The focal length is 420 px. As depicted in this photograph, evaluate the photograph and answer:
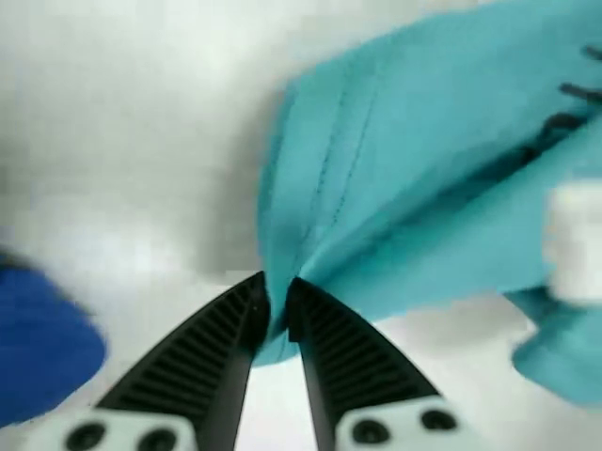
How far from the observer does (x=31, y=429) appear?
0.177 metres

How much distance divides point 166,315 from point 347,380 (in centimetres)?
8.2

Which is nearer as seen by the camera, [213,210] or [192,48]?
[192,48]

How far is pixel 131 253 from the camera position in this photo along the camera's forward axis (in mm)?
133

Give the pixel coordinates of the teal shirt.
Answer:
[423, 169]

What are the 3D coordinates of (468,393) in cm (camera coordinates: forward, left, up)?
(16.9, -6.7, -6.7)

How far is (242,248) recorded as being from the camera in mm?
133

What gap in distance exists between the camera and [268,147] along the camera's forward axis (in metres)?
0.116

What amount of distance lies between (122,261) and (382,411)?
0.309 feet

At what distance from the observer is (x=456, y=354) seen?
0.159 metres

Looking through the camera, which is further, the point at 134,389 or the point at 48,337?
the point at 48,337

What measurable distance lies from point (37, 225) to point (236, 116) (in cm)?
7.0

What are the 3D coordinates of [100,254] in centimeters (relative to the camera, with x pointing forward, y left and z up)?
(13.3, 6.2, -0.9)

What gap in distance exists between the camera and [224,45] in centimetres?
10.2

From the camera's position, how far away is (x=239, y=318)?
106mm

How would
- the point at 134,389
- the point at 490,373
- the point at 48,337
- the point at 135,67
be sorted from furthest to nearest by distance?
the point at 490,373 → the point at 48,337 → the point at 135,67 → the point at 134,389

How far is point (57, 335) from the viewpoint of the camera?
130 mm

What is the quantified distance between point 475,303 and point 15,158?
148 mm
